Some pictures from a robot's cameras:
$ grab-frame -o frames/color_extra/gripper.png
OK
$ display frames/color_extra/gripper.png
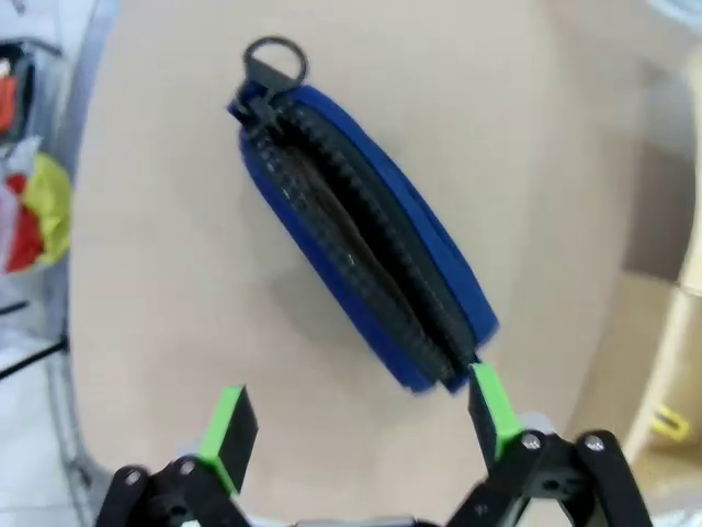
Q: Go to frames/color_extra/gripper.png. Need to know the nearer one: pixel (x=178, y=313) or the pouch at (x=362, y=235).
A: The pouch at (x=362, y=235)
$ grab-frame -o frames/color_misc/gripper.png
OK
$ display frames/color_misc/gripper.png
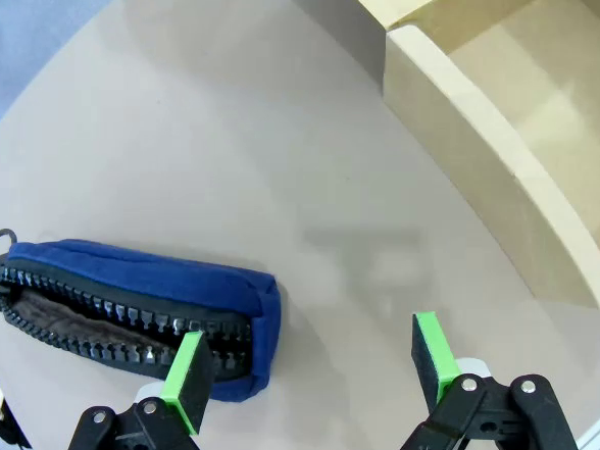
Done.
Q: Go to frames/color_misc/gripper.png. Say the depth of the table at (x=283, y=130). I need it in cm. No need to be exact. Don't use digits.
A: Twenty-six centimetres
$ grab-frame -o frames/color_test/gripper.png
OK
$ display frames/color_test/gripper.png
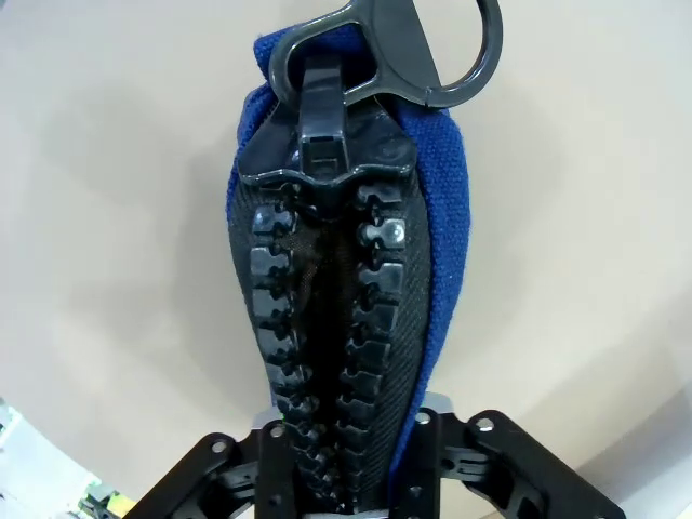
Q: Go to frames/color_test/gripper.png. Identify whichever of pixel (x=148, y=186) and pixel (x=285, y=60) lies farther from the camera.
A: Pixel (x=148, y=186)
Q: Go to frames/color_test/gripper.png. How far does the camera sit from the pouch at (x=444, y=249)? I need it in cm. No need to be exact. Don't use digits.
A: Seven centimetres
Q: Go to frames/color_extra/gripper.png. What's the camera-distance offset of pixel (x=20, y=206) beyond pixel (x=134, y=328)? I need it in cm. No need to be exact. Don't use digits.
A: Sixty centimetres
